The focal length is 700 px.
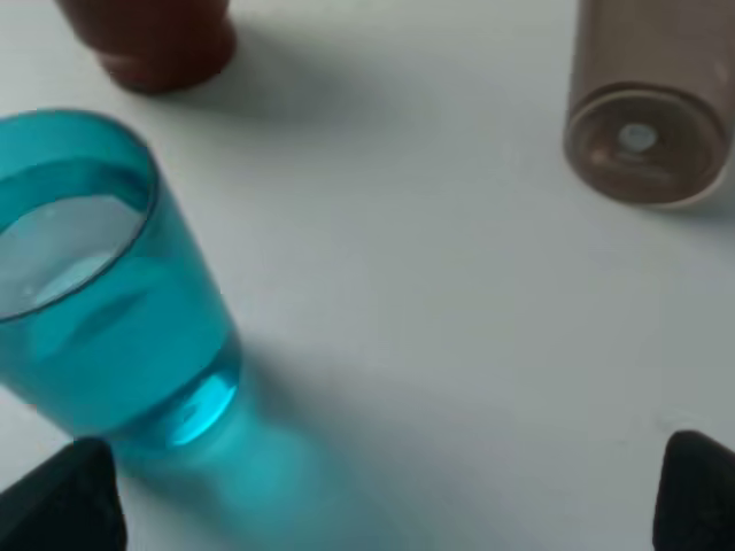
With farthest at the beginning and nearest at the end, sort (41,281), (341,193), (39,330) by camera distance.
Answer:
(341,193) → (41,281) → (39,330)

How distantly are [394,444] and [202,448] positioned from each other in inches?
2.47

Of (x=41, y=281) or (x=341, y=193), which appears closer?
(x=41, y=281)

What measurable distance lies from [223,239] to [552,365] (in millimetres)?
136

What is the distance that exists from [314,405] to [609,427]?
0.313 feet

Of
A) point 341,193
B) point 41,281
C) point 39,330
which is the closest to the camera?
point 39,330

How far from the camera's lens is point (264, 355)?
0.25m

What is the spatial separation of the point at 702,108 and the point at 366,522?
176 millimetres

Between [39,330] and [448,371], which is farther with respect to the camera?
[448,371]

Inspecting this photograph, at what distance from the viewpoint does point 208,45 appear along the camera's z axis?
0.32 meters

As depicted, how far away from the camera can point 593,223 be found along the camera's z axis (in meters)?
0.27

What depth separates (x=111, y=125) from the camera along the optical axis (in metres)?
0.18

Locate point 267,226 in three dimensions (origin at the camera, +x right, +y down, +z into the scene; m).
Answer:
(-0.042, -0.020, 0.281)

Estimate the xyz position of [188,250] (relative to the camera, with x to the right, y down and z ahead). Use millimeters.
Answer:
(-49, -7, 188)

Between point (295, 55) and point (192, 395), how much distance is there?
0.19 m

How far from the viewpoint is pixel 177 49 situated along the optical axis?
0.32 meters

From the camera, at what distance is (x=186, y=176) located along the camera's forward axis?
302 mm

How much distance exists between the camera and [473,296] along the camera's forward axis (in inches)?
10.01

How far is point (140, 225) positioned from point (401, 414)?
4.35 inches

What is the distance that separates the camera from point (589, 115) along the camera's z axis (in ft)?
0.85

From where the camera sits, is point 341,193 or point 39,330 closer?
point 39,330

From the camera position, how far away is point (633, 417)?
8.84 inches

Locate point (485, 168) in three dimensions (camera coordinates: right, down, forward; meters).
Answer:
(0.047, -0.045, 0.289)
